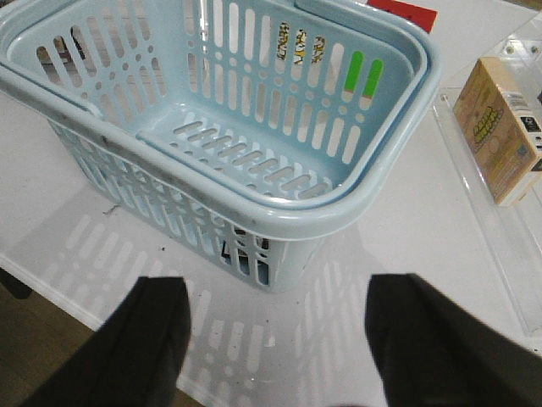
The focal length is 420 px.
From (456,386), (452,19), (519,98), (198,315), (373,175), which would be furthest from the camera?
(452,19)

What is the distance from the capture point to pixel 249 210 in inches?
8.98

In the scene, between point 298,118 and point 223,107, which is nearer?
point 298,118

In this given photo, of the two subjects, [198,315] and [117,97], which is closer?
[198,315]

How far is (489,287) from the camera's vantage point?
0.412 m

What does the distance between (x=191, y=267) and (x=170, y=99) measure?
22.3 centimetres

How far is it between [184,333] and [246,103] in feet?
1.343

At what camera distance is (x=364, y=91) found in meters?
0.395

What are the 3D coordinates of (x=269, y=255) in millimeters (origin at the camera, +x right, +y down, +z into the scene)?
(1, 46, 311)

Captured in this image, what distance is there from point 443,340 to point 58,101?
26.8 cm

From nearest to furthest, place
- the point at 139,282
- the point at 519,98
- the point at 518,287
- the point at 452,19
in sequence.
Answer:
the point at 139,282, the point at 518,287, the point at 519,98, the point at 452,19

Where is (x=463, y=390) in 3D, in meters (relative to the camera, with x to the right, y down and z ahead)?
(0.034, 0.034, 0.073)

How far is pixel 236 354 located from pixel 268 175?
19.5 centimetres

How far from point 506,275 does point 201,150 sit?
0.349 meters

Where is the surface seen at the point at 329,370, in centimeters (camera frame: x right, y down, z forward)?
(5.2, 15.0, 35.8)

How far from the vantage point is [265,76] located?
44.6 cm

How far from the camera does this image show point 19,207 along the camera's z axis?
43.9 cm

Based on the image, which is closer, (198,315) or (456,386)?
(456,386)

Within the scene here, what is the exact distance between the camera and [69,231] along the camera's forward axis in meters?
0.425

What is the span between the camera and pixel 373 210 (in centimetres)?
45.9

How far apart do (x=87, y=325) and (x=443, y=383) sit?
364 mm

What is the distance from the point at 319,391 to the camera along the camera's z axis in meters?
0.348

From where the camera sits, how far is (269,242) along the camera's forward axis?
29.1cm
